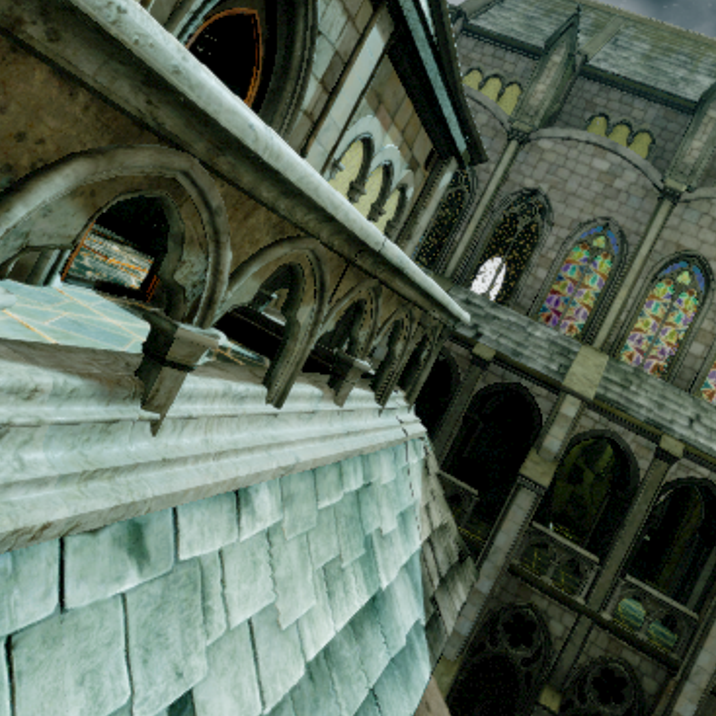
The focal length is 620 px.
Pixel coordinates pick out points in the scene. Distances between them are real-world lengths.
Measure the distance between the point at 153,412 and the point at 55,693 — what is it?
88 centimetres

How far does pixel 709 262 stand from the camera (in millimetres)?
20272

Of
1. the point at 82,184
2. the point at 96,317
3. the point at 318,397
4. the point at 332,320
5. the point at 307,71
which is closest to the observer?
the point at 82,184

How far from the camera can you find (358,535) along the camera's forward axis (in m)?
4.15

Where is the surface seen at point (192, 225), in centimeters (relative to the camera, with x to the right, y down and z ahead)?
(-53, -44, 207)

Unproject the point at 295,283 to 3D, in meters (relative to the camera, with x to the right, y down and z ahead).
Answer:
(-0.28, -0.36, 2.97)

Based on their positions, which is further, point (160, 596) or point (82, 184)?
point (160, 596)

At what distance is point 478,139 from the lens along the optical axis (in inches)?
422

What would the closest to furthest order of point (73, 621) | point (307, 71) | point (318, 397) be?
1. point (73, 621)
2. point (318, 397)
3. point (307, 71)

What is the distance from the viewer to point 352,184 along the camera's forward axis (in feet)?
27.1

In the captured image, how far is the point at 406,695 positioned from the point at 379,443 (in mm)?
1645

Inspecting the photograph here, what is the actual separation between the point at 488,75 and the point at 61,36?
28.7 meters

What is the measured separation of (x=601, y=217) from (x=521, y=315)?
15.0 ft

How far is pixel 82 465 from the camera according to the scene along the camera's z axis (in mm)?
2011

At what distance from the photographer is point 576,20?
21758mm

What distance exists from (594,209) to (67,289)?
20.5 metres

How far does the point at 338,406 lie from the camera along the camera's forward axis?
4.22m

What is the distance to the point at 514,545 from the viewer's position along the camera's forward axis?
727 inches

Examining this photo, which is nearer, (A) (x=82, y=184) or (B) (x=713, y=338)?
(A) (x=82, y=184)

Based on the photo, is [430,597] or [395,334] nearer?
[395,334]

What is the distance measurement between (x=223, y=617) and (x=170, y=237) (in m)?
1.49

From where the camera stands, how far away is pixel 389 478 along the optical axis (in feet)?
16.4

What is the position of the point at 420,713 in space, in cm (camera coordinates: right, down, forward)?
(47, 249, 466)
